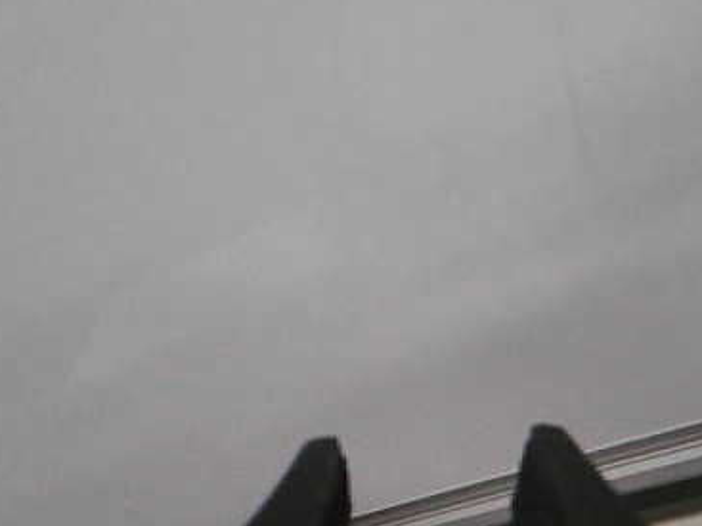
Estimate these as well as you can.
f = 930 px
range the surface at (651,270) to the surface at (599,131) - 47 mm.
the surface at (555,448) / the surface at (614,320) distance - 169 mm.
farther of the surface at (555,448) and the surface at (504,421) - The surface at (504,421).
depth reading for the surface at (651,270) - 252 mm.
camera depth of the surface at (329,433) - 314 mm.
estimated depth of the surface at (538,268) - 258 mm.
depth reading for the surface at (614,320) - 265 mm.
range to the surface at (599,131) - 228 mm.
